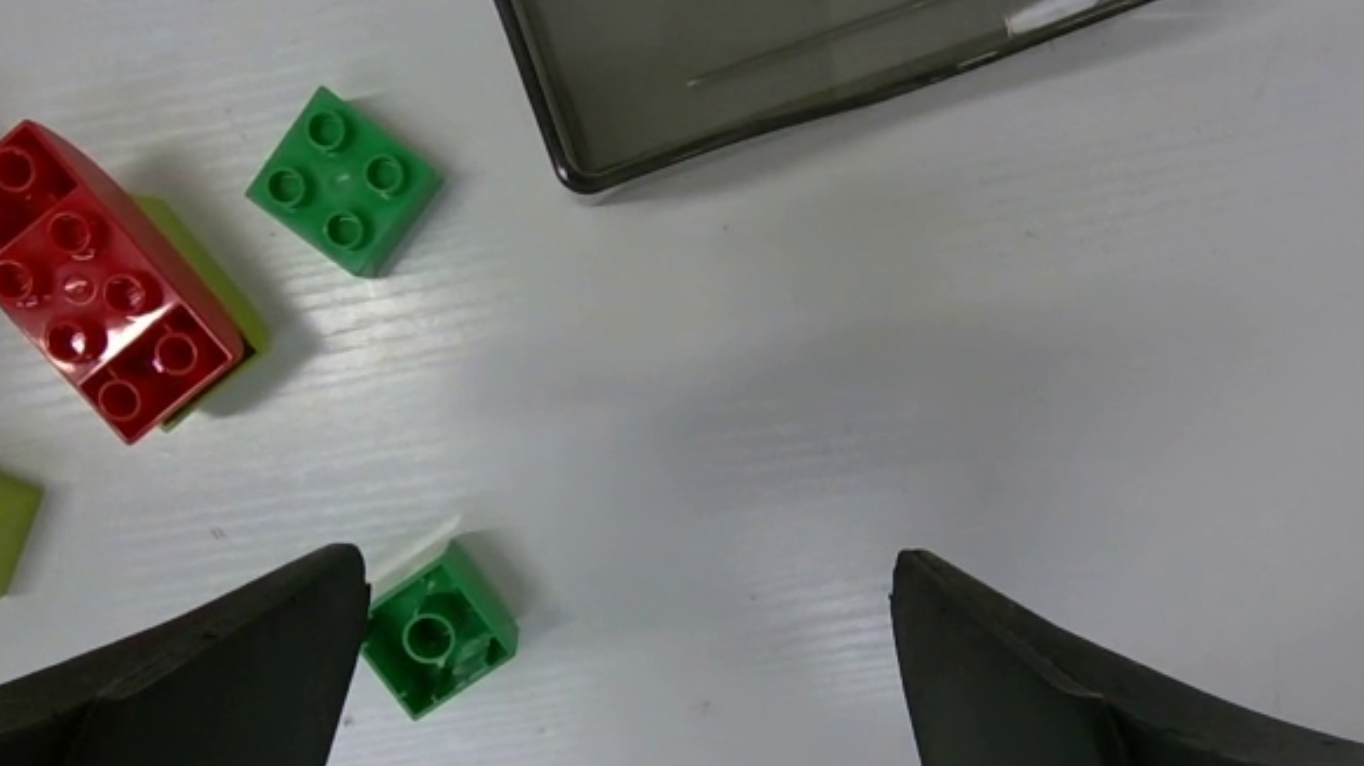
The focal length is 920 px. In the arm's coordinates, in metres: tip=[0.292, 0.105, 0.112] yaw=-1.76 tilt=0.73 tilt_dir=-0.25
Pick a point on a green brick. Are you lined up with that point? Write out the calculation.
Green brick: pixel (341, 183)
Spot straight below the gripper: (622, 468)
Error right in the image ≈ -0.066 m
Error up in the image ≈ 0.072 m
Image right, in the arm's axes = (cos(yaw), sin(yaw)) = (cos(-1.76), sin(-1.76)) = (-0.188, -0.982)
Image up, in the arm's axes = (-sin(yaw), cos(yaw)) = (0.982, -0.188)
Move = error right × image right + error up × image up = -0.066 × (-0.188, -0.982) + 0.072 × (0.982, -0.188) = (0.083, 0.051) m
Goal = tip + move = (0.292, 0.105) + (0.083, 0.051) = (0.375, 0.156) m
Distance to move = √(0.083² + 0.051²) = 0.097 m
Lined up (within 0.02 m)? 0.097 ≥ 0.02, so no
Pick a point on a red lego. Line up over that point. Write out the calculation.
Red lego: pixel (64, 249)
Spot straight below the gripper: (622, 468)
Error right in the image ≈ -0.115 m
Error up in the image ≈ 0.055 m
Image right, in the arm's axes = (cos(yaw), sin(yaw)) = (cos(-1.76), sin(-1.76)) = (-0.188, -0.982)
Image up, in the arm's axes = (-sin(yaw), cos(yaw)) = (0.982, -0.188)
Move = error right × image right + error up × image up = -0.115 × (-0.188, -0.982) + 0.055 × (0.982, -0.188) = (0.076, 0.103) m
Goal = tip + move = (0.292, 0.105) + (0.076, 0.103) = (0.368, 0.208) m
Distance to move = √(0.076² + 0.103²) = 0.128 m
Lined up before moving (within 0.02 m)? 0.128 ≥ 0.02, so no
